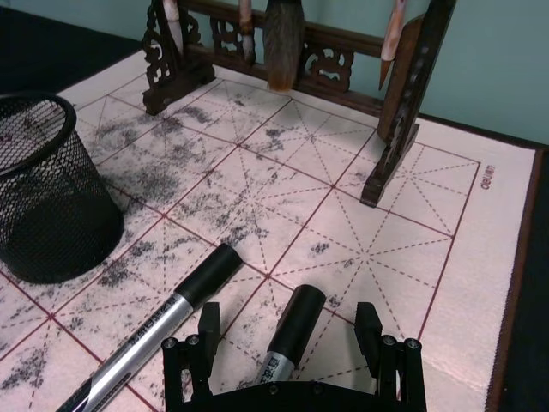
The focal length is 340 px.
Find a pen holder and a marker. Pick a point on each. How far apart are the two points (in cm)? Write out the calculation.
Pen holder: pixel (42, 198), depth ≈ 19.0 cm
Marker: pixel (171, 316), depth ≈ 20.0 cm
Difference in the image plane ≈ 9.9 cm
Depth difference = 20.0 - 19.0 = 1.0 cm
Distance = sqrt(difference in the image plane^2 + depth difference^2) = sqrt(9.9^2 + 1.0^2) = 10.0 cm
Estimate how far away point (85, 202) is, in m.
0.217
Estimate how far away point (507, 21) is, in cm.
28.7
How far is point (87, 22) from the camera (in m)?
0.546
